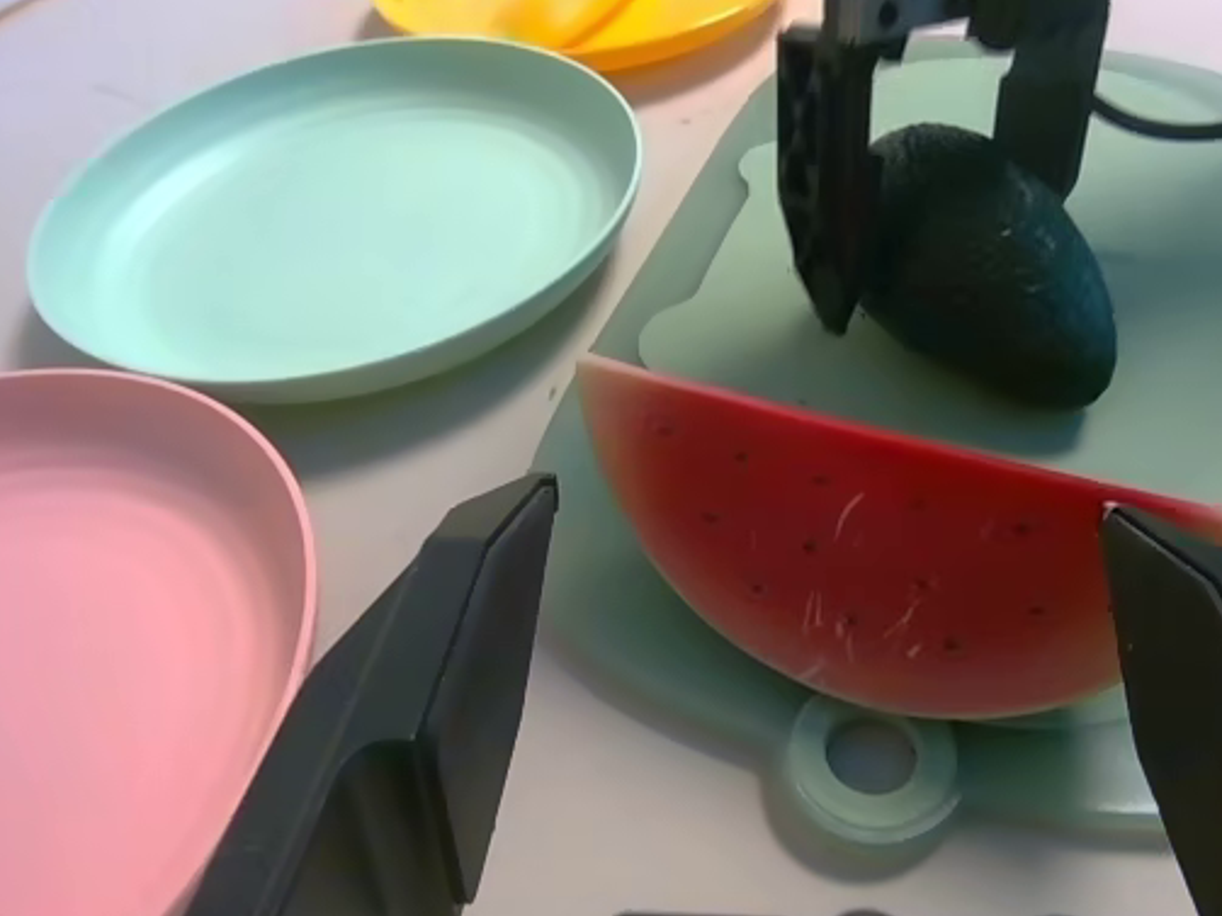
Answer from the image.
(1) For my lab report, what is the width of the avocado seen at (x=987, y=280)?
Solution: 2.7 inches wide.
